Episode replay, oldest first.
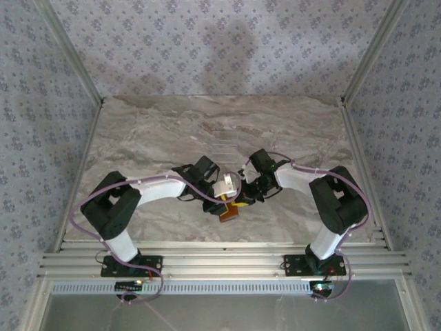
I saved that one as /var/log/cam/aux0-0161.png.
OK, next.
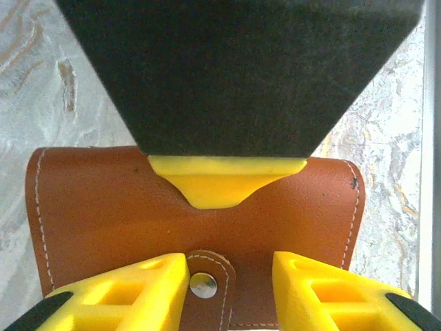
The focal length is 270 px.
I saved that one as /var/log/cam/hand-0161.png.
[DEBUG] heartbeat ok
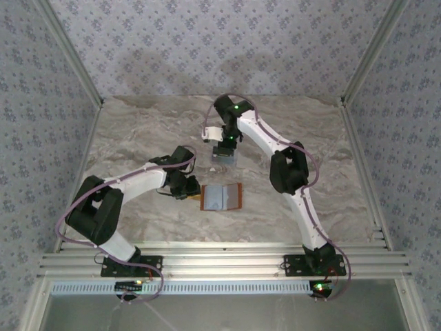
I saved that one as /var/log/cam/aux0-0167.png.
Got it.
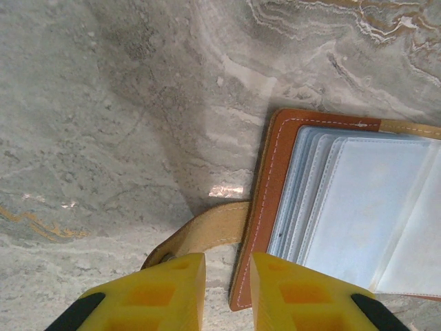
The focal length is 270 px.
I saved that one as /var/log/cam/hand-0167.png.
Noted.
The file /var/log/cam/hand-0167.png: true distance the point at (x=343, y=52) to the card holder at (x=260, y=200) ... 6.8 cm.
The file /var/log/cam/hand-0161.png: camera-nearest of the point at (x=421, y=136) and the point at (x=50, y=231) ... The point at (x=50, y=231).
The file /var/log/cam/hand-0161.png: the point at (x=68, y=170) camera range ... 7.8 cm.
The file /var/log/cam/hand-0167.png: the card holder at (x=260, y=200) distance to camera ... 11.3 cm.
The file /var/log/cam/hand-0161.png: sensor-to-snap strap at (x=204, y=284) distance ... 9.0 cm.
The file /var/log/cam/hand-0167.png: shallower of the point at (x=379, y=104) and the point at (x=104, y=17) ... The point at (x=104, y=17).
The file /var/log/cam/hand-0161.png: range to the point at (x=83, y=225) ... 8.0 cm.
